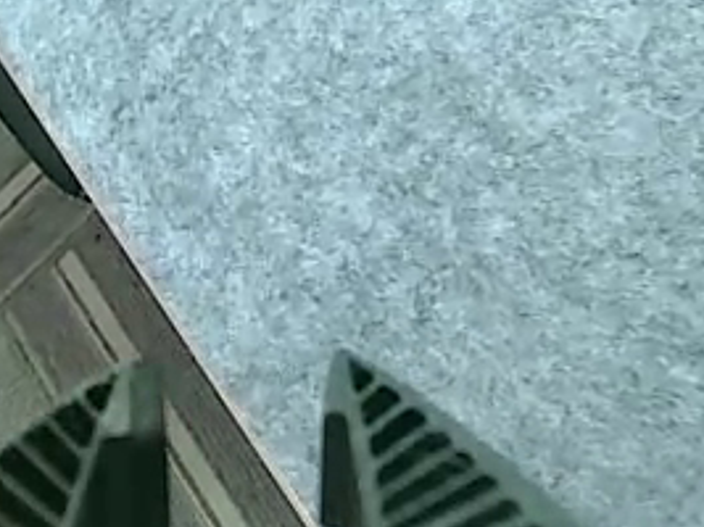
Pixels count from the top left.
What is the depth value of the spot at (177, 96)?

around 35.6 cm

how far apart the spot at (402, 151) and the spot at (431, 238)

around 2.6 cm

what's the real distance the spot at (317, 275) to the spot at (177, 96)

around 7.5 cm

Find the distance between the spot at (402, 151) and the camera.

around 32.3 cm

